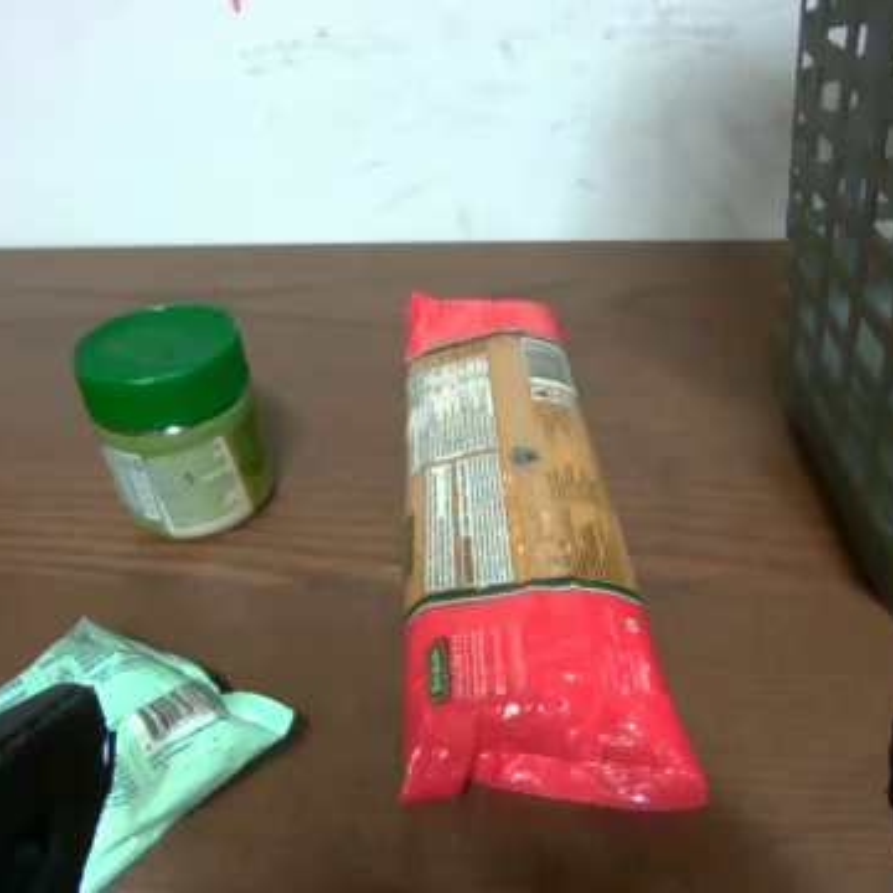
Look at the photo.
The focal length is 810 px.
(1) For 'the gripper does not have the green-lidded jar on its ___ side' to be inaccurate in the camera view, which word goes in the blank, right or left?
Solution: Left
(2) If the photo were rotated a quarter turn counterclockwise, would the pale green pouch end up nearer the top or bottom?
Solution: Bottom
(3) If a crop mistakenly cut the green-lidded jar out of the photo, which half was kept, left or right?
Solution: Right
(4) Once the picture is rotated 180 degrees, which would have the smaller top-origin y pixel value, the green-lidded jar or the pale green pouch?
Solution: The pale green pouch
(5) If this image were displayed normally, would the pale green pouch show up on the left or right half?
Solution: Left
